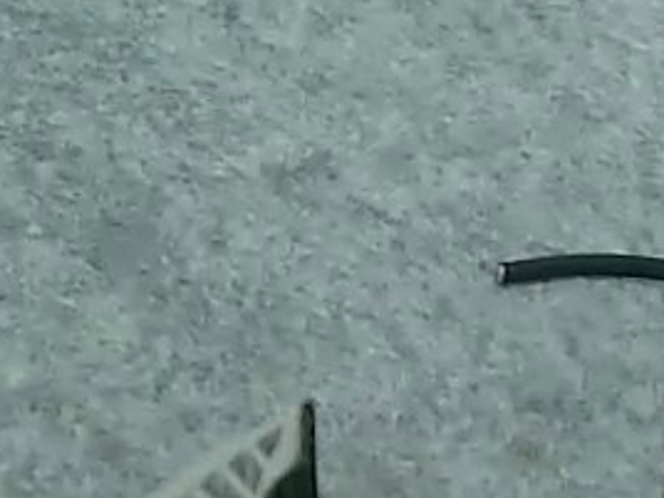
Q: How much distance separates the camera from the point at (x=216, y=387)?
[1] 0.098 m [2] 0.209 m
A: 2
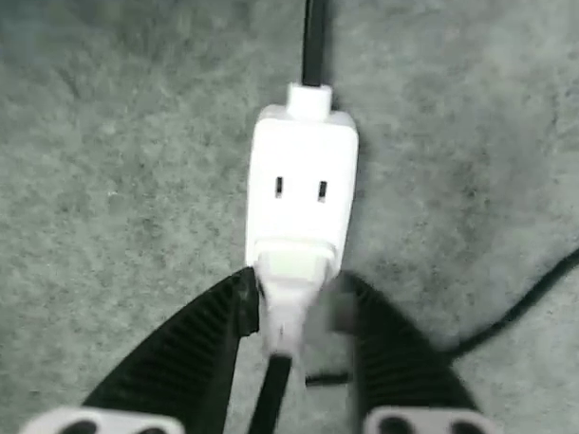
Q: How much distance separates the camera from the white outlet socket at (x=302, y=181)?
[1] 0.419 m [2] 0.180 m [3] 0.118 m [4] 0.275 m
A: 3
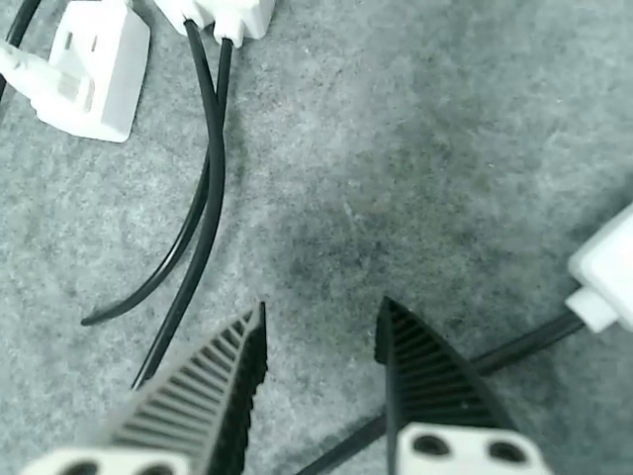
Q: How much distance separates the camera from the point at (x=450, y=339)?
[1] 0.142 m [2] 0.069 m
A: 1
